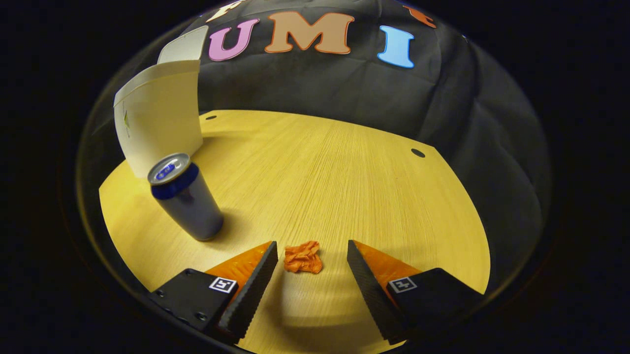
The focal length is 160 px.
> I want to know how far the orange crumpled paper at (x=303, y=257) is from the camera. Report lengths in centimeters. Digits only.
15.8
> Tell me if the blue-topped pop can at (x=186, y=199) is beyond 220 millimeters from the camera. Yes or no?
No
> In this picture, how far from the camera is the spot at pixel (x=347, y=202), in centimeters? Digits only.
24.2
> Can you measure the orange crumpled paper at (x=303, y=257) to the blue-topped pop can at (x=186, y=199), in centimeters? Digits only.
13.6
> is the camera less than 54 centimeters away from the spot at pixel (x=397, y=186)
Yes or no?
Yes
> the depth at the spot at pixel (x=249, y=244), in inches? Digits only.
6.9
